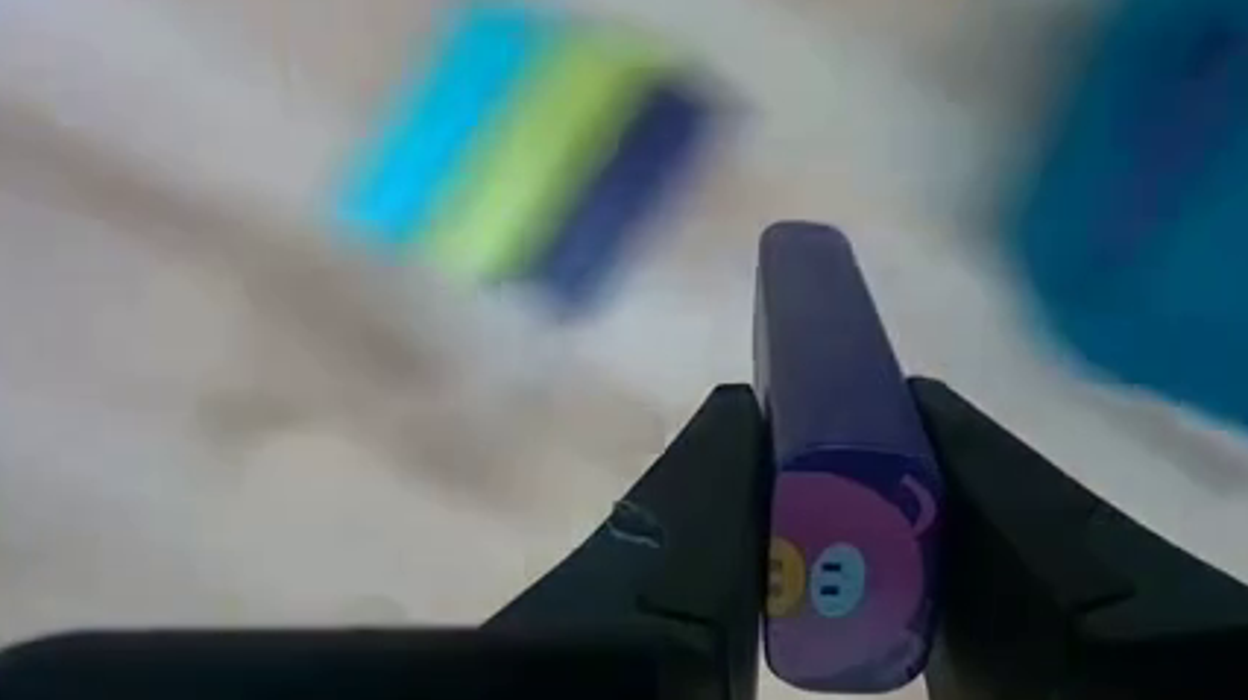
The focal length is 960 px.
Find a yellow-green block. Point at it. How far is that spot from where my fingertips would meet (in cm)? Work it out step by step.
Where the fingertips would meet: at (846, 431), depth ≈ 10.9 cm
Yellow-green block: at (546, 147), depth ≈ 26.7 cm
Ahead = object depth − fingertip depth = 26.7 − 10.9 = 15.8 cm
Right of the fingertips ≈ -6.9 cm
Down from the fingertips ≈ -5.2 cm
Straight-line distance = √(ahead² + right² + down²) = √(15.8² + (-6.9)² + (-5.2)²) = 18.0 cm
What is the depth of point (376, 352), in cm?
27.7
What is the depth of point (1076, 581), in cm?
6.4
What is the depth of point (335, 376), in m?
0.278
